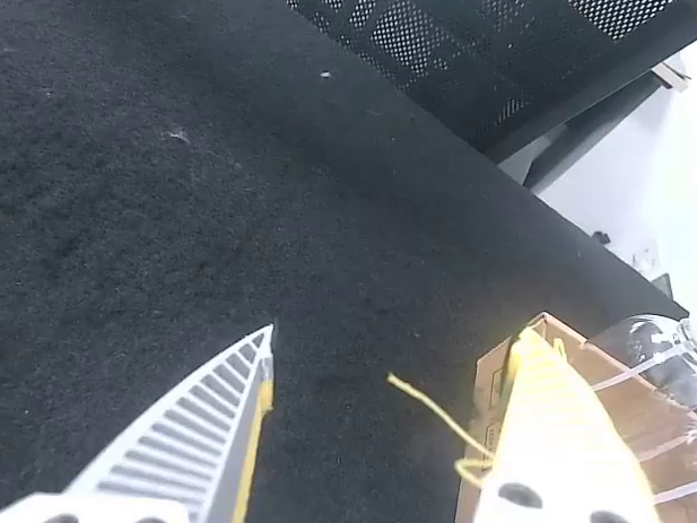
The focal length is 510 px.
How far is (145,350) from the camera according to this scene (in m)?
0.197

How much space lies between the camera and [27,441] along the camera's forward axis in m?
0.163

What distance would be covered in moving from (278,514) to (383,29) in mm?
449

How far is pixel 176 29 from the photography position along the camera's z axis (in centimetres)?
32.1

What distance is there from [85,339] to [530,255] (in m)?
0.292

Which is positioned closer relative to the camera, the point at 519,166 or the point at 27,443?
the point at 27,443

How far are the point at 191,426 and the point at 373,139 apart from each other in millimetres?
293

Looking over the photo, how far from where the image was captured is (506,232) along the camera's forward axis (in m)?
0.372

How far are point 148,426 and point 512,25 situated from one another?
0.440 m

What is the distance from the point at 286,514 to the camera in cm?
18.9

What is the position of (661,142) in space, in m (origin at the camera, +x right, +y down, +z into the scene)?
(0.931, -0.353, 1.556)

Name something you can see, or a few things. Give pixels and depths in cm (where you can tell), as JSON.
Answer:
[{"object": "mesh chair", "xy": [497, 48]}, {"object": "bottle", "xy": [667, 351], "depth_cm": 20.2}]

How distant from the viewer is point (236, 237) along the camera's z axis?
0.820 feet

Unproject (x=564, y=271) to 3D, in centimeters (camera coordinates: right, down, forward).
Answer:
(15.6, 0.7, 37.8)

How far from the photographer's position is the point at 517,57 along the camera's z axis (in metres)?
0.439

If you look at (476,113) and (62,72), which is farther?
(476,113)

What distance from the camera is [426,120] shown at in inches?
16.16

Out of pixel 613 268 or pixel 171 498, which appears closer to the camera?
pixel 171 498
